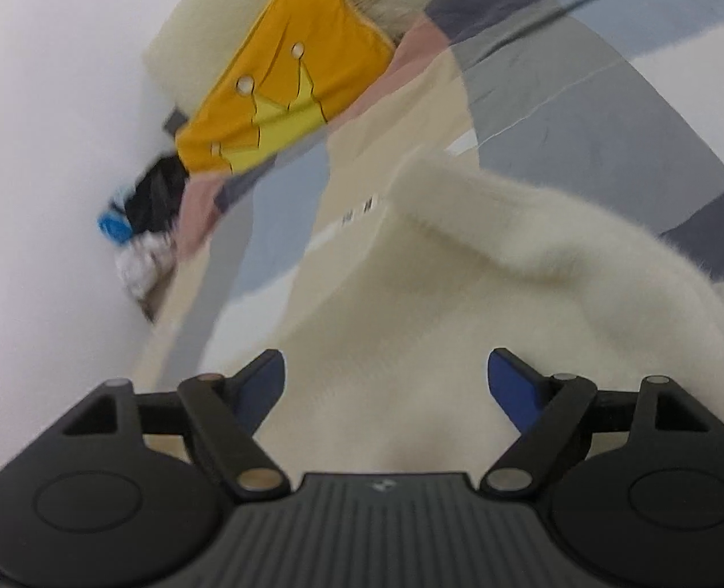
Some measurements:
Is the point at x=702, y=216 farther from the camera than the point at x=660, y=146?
no
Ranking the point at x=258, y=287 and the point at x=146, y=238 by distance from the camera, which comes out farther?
The point at x=146, y=238 is further away.
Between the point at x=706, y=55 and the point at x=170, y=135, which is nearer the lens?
The closer one is the point at x=706, y=55.
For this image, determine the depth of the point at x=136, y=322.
The camera is 1.313 m from the point at x=136, y=322.
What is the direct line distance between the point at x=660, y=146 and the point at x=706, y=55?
About 0.124 m, straight-line.
